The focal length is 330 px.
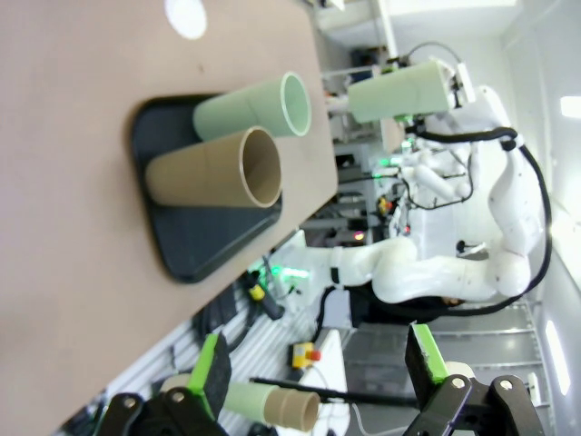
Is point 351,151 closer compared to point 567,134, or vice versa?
point 351,151

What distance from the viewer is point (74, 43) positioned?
0.281m

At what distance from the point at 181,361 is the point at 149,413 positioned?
24.07 inches

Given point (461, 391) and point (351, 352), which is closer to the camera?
point (461, 391)

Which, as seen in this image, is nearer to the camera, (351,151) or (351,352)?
(351,151)

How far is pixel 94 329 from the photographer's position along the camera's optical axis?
1.038 feet

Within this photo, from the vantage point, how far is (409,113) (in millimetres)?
500

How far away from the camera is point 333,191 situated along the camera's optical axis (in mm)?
1005

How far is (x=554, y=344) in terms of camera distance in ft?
8.538

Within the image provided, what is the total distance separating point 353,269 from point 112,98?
727 mm

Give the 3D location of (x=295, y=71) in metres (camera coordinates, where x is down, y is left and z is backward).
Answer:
(-0.392, -0.014, -0.799)

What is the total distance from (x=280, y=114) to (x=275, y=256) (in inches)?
24.97

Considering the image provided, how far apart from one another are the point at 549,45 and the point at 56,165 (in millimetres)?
4623

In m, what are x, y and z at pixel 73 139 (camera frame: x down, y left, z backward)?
(-0.090, 0.234, -0.298)

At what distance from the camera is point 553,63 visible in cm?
270.3

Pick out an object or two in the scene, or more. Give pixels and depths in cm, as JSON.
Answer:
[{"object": "tray", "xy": [195, 246], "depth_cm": 47.5}, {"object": "coaster", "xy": [186, 16], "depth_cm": 44.0}]

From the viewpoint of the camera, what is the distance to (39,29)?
235mm

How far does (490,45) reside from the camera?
3956 mm
